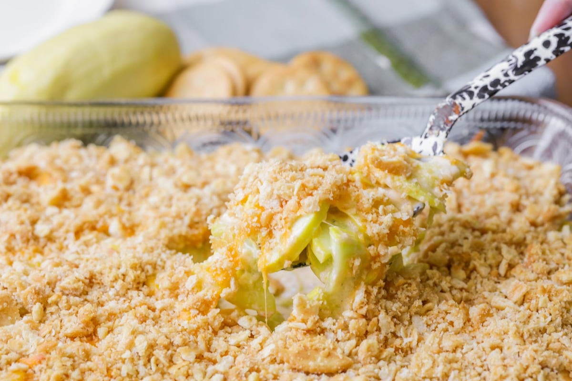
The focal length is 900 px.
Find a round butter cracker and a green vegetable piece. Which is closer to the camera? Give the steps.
Round butter cracker: pixel (234, 56), depth ≈ 48.5 cm
Green vegetable piece: pixel (295, 240), depth ≈ 31.6 cm
Depths: 31.6 < 48.5
Closer to the camera: green vegetable piece
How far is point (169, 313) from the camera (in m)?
0.327
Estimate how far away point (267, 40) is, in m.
0.521
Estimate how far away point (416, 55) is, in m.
0.504
